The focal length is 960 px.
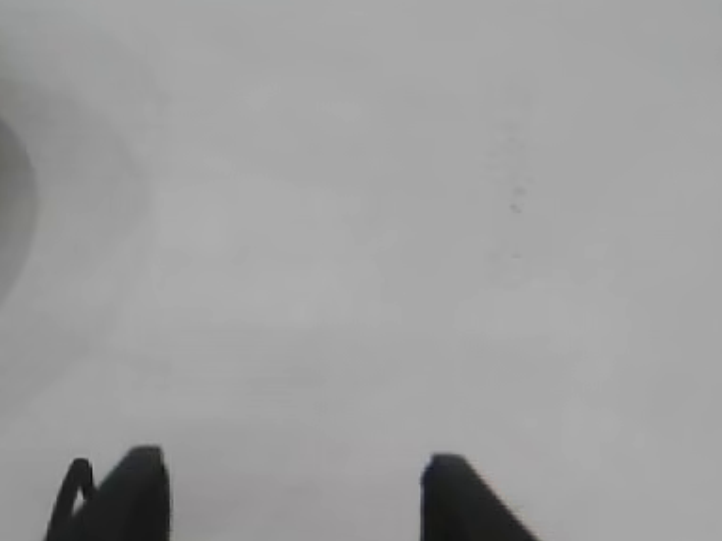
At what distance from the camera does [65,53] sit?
0.47 m

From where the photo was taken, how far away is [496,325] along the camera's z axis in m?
0.38

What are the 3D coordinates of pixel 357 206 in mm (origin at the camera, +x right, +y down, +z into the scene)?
(-2, -28, 415)

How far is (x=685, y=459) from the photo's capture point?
34.8cm

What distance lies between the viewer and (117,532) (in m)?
0.09

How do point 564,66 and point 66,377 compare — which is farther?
point 564,66

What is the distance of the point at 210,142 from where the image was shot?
0.43m

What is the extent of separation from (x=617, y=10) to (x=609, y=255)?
0.547 feet

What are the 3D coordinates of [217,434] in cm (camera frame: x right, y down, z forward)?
(-5.1, 5.9, 34.3)

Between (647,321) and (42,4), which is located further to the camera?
(42,4)

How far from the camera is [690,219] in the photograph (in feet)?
1.38

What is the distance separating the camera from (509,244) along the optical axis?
0.41 metres

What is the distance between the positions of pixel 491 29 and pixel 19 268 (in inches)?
10.29

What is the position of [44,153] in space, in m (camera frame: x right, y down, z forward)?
(-0.141, -0.052, 0.425)

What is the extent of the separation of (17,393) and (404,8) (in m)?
0.28

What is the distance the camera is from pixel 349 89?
461 millimetres

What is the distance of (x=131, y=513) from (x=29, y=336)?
285 mm

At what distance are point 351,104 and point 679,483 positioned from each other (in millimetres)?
220

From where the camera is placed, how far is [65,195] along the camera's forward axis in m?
0.41

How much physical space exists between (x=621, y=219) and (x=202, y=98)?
0.647 ft

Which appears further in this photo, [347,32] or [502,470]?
[347,32]
